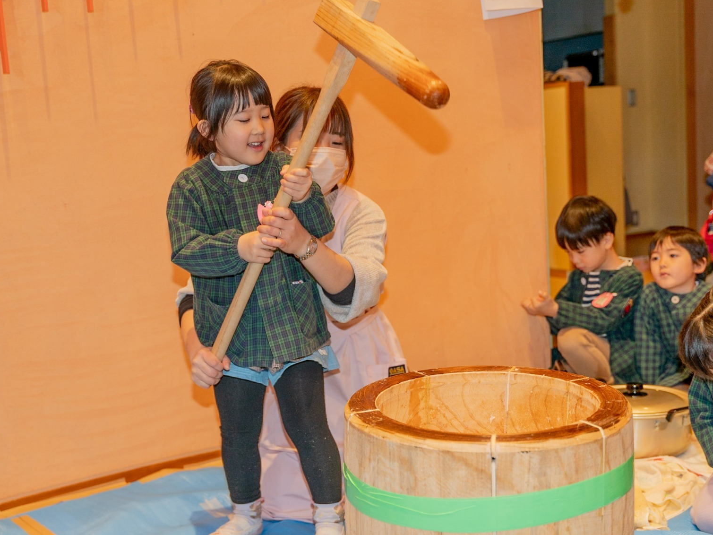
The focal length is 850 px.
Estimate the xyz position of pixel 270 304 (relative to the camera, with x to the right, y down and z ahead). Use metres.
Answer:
(-0.18, 0.07, 1.72)

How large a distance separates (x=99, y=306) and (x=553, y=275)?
3112mm

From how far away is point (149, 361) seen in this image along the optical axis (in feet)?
7.58

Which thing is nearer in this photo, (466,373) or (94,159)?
(466,373)

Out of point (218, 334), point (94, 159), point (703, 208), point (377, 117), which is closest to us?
point (218, 334)

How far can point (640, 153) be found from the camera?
6030mm

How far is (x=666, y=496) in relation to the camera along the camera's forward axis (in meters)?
2.02

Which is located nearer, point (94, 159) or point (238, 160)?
point (238, 160)

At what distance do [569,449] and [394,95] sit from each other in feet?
5.89

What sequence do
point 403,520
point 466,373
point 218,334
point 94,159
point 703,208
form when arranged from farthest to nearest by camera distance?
1. point 703,208
2. point 94,159
3. point 218,334
4. point 466,373
5. point 403,520

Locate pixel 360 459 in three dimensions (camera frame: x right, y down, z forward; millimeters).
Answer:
(6, 254, 1116)

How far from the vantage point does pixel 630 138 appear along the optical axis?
19.6ft

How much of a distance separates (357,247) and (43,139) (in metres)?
0.86

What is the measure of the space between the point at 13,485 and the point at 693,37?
513 cm

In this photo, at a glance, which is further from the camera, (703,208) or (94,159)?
(703,208)

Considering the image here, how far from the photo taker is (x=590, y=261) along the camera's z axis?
285 centimetres

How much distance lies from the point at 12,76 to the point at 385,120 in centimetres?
108

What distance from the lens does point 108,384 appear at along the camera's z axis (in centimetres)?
225

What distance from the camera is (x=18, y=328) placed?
83.4 inches

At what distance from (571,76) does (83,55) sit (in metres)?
3.56

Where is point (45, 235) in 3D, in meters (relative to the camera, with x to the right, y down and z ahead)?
(-0.79, -0.08, 2.14)

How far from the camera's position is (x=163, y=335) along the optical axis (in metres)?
2.33

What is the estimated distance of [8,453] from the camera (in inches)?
84.0
